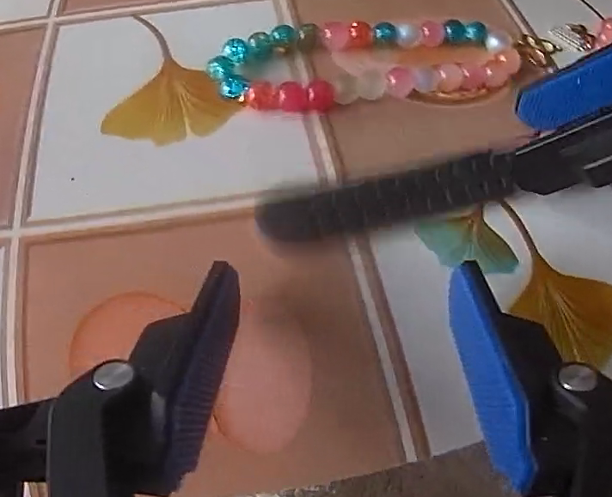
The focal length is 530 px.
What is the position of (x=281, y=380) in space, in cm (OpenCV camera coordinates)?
(-0.6, 3.3, 12.7)

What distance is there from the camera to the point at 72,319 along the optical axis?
0.424ft

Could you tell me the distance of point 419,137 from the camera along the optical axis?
162 millimetres

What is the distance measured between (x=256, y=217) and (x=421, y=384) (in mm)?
63

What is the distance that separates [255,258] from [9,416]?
78 mm

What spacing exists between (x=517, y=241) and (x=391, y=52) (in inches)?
3.24

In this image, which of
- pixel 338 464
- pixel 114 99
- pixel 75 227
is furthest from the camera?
pixel 114 99

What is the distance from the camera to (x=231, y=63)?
0.535 ft

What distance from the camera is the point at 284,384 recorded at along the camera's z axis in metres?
0.126

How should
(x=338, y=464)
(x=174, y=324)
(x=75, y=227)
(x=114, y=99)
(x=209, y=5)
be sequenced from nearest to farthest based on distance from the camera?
(x=174, y=324) < (x=338, y=464) < (x=75, y=227) < (x=114, y=99) < (x=209, y=5)

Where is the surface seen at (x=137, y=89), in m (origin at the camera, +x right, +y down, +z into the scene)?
(-0.057, -0.052, 0.166)

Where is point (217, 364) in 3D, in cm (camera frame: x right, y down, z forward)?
(-1.7, 2.3, 10.3)

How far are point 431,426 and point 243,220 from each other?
0.074m

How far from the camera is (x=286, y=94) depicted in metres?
0.159

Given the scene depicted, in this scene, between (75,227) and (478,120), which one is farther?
(478,120)

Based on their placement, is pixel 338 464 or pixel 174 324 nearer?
pixel 174 324

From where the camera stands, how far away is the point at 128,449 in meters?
0.075

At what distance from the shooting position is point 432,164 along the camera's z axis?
15.6cm

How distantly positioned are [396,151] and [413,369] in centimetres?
6.8

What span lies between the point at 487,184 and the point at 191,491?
0.114m

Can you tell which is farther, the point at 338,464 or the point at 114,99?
the point at 114,99

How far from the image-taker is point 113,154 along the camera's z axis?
153mm

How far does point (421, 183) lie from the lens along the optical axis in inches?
5.72
